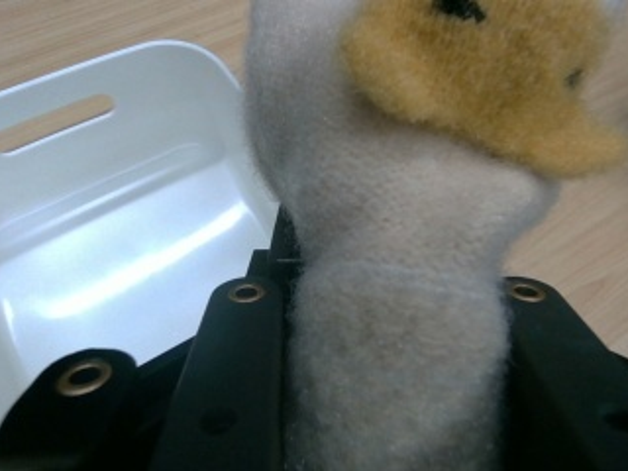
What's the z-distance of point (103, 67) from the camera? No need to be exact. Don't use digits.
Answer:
two hundred forty-three millimetres
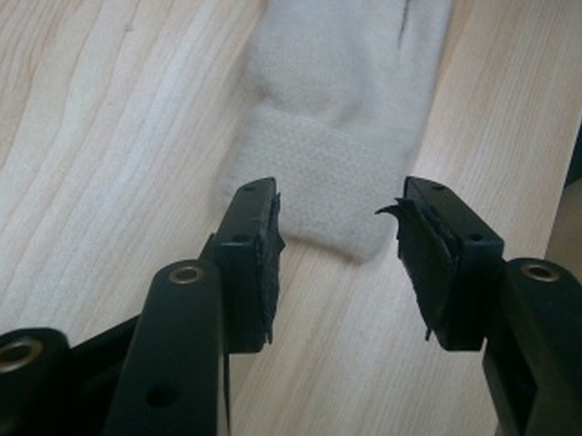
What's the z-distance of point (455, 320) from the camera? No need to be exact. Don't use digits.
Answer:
eighty millimetres
